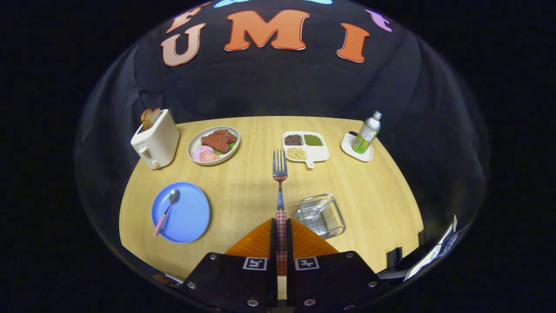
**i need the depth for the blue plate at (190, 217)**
11.0 in or so.

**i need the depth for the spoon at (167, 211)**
10.8 in or so.

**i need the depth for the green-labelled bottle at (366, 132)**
15.9 in or so.

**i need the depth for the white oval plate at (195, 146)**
17.8 in or so.

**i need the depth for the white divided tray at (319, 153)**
17.6 in or so.

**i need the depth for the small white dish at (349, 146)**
19.2 in or so.

